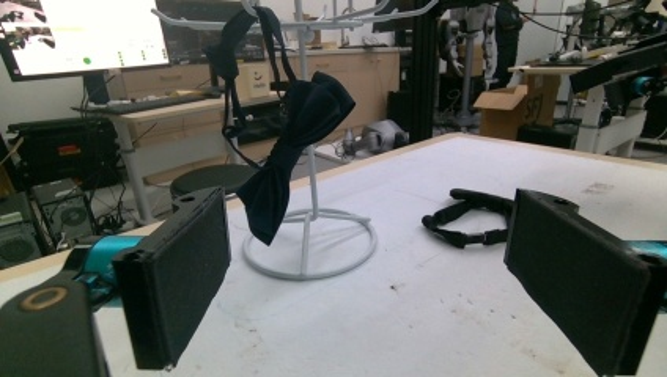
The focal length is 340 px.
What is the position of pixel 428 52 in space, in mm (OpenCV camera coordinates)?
(410, -591, 1477)

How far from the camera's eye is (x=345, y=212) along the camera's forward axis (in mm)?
404

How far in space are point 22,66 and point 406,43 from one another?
9.984ft

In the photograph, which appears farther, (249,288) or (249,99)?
(249,99)

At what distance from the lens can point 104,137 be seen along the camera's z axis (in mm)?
2273

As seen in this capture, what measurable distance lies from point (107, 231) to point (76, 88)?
1327mm

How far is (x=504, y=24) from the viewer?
3285mm

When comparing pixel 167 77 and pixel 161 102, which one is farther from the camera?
pixel 167 77

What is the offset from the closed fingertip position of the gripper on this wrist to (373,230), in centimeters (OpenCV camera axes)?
(3.3, 3.7, 25.2)

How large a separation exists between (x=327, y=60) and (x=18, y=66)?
2.097 metres

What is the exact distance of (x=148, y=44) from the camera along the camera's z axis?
5.045 feet

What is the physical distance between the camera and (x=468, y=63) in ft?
10.950

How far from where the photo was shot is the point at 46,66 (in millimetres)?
1262

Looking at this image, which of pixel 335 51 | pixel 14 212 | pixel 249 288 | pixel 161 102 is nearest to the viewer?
pixel 249 288

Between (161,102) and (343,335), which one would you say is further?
(161,102)

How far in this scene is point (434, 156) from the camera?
24.06 inches

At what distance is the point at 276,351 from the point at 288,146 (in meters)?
0.135

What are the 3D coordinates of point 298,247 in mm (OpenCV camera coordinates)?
(-36, 59, 345)

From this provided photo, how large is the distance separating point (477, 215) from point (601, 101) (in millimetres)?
1846

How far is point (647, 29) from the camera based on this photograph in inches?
57.87

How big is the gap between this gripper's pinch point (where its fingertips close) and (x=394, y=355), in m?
0.147

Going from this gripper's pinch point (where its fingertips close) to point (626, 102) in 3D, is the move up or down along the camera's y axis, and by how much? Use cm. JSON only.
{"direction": "up", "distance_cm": 8.4}

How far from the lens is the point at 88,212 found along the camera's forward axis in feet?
4.639

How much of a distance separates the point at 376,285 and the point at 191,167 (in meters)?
1.917

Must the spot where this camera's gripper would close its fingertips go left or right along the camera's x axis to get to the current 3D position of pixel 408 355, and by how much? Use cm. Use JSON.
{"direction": "right", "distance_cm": 3.8}

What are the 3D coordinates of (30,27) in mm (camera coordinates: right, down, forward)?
(-1071, -570, 1201)

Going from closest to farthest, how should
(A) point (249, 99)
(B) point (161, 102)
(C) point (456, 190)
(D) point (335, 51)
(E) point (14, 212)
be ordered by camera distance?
1. (C) point (456, 190)
2. (E) point (14, 212)
3. (B) point (161, 102)
4. (A) point (249, 99)
5. (D) point (335, 51)
